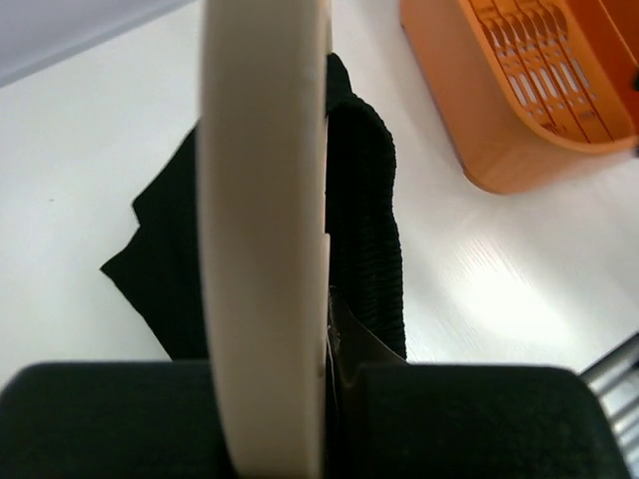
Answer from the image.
The distance between the lens and the surface at (620, 284) is 48.1 centimeters.
The vector from the surface at (16, 24) to the surface at (99, 70) has a length of 9.9 centimeters.
From the lens, the surface at (101, 77) is about 52.5 centimeters away.
The distance between the lens and the surface at (99, 70) is 52.8 centimeters.
